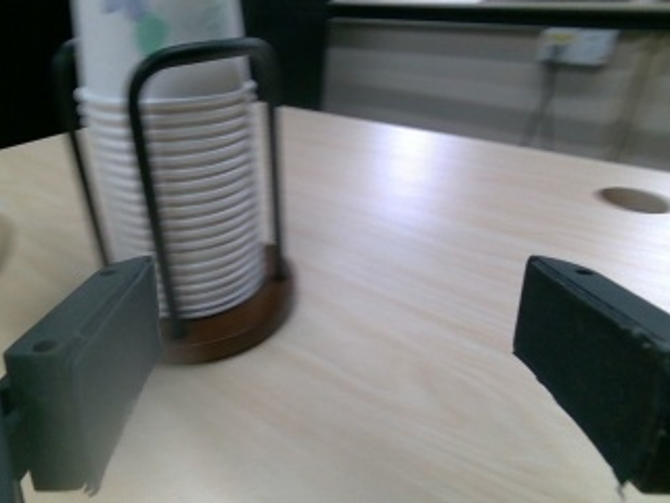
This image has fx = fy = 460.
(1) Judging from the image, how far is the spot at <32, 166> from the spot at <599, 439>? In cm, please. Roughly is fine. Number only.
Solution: 48
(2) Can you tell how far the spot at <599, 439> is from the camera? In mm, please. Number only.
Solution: 79
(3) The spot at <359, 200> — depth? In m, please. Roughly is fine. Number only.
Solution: 0.36
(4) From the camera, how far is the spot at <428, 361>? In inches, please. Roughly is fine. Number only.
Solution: 8
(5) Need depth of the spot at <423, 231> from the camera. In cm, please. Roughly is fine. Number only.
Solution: 31
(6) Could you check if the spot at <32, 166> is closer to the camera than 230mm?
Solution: no
